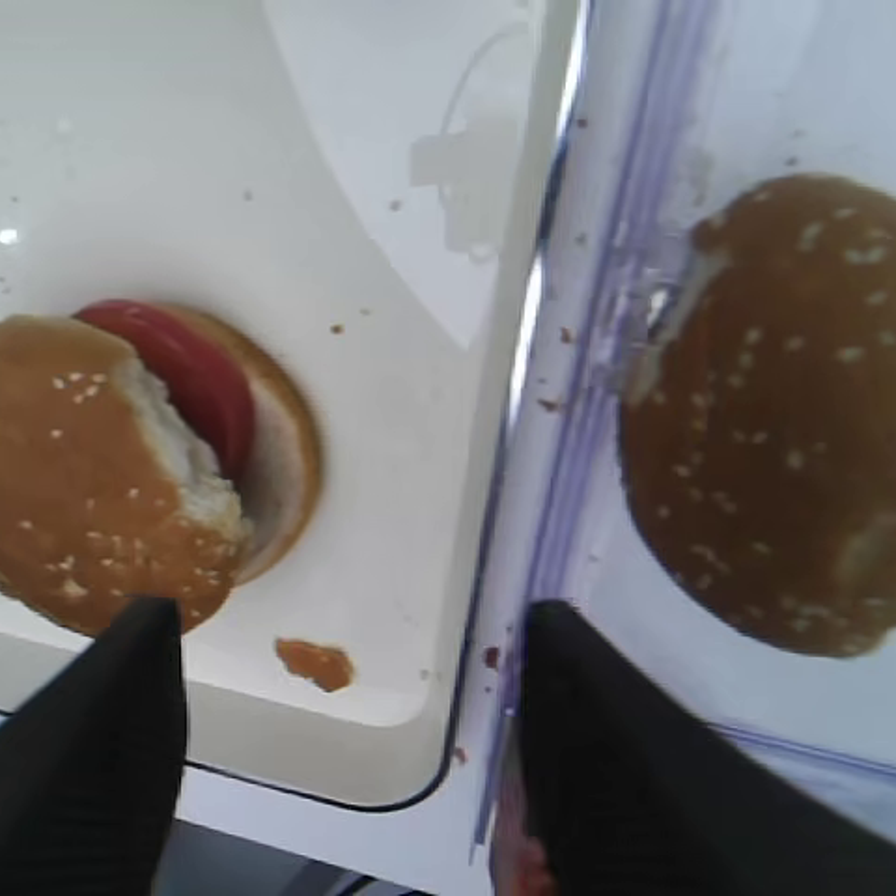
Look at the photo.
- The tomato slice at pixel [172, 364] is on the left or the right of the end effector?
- Looks like left.
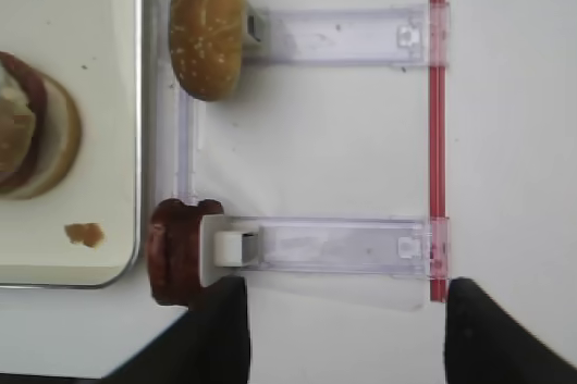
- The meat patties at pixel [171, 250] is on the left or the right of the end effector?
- Looks like left.
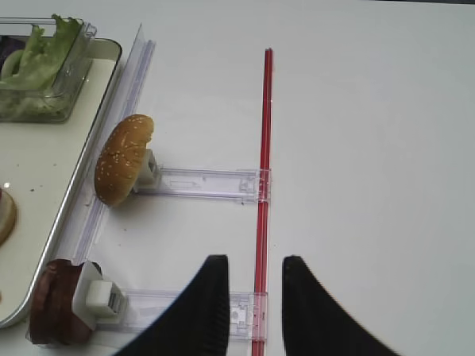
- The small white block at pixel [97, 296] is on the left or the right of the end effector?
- Looks like left.
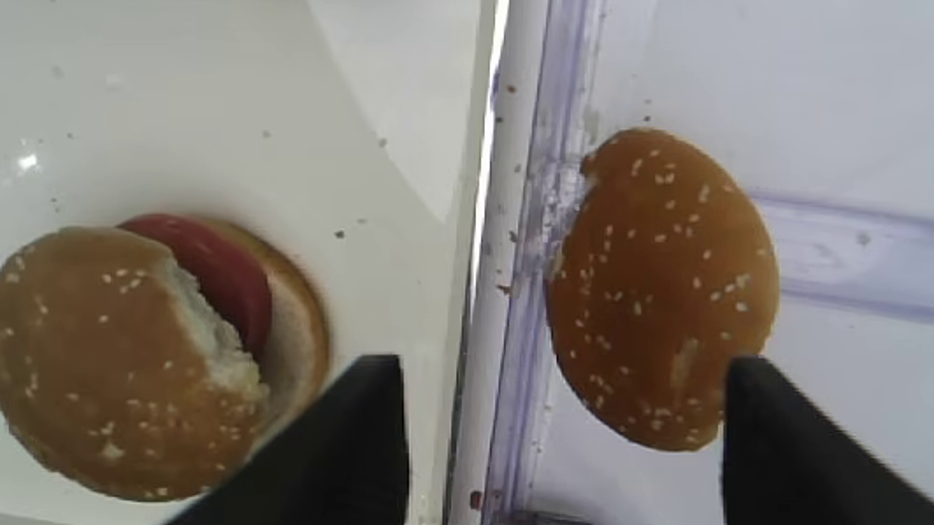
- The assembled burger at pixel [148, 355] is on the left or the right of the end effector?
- Looks like left.
